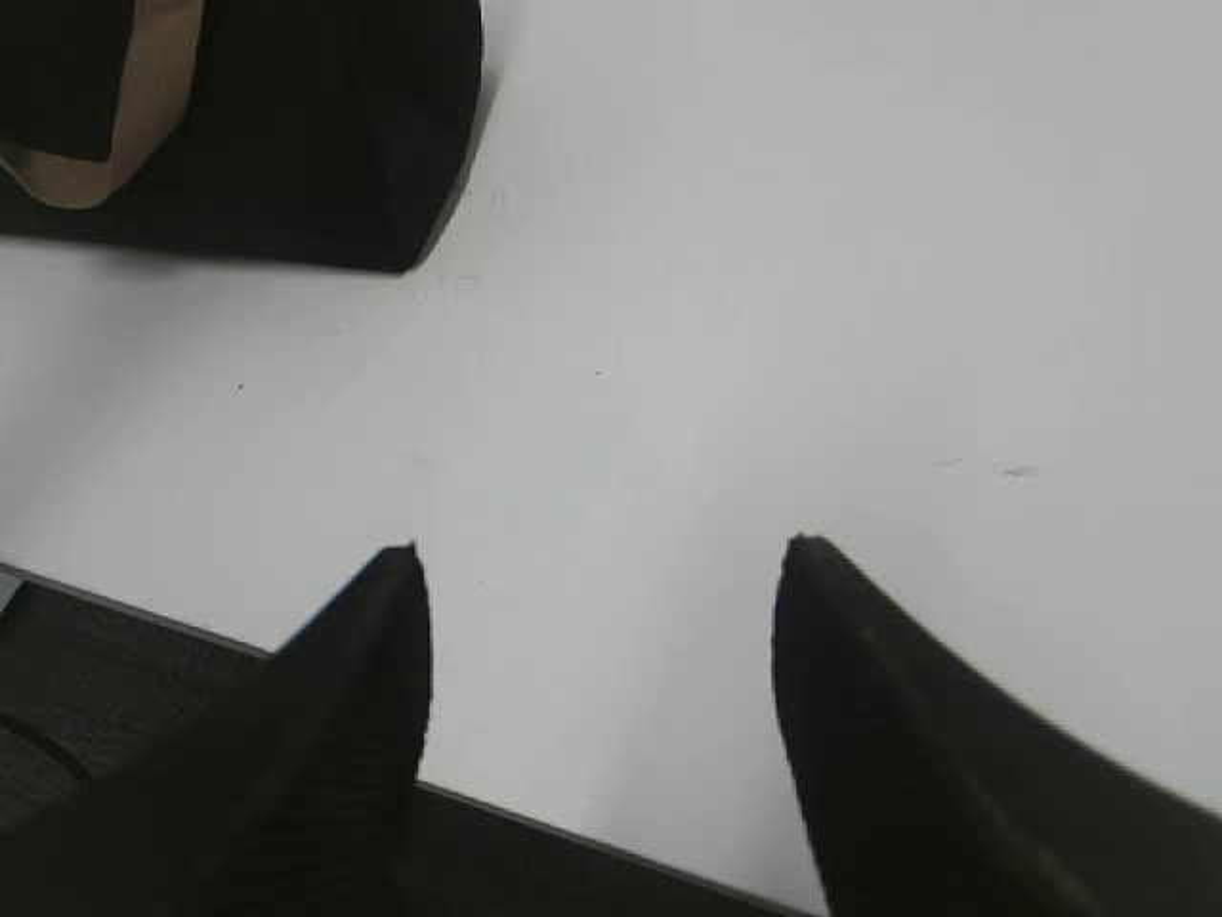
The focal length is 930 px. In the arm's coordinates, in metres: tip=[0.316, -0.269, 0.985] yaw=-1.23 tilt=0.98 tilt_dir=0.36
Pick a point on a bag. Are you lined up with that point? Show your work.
Bag: pixel (289, 134)
Where the gripper would land if lowered straight down: (611, 857)
Offset right in the image ≈ -0.129 m
Offset up in the image ≈ 0.267 m
Image right, in the arm's axes = (cos(yaw), sin(yaw)) = (cos(-1.23), sin(-1.23)) = (0.334, -0.942)
Image up, in the arm's axes = (-sin(yaw), cos(yaw)) = (0.942, 0.334)
Move = offset right · image right + offset up · image up = -0.129 · (0.334, -0.942) + 0.267 · (0.942, 0.334) = (0.208, 0.211) m
Target = tip + move = (0.316, -0.269) + (0.208, 0.211) = (0.524, -0.058) m
Length of the move = √(0.208² + 0.211²) = 0.296 m
Lined up (within 0.02 m)? 0.296 ≥ 0.02, so no
